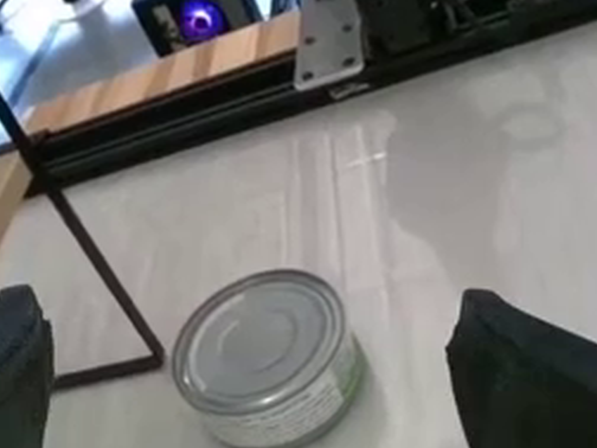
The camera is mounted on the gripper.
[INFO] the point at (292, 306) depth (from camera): 14.8 in.
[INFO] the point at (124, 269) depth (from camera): 20.1 in.
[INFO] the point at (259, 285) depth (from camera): 15.5 in.
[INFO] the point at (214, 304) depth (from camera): 15.5 in.
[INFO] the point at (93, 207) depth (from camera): 23.3 in.
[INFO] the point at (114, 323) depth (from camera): 18.5 in.
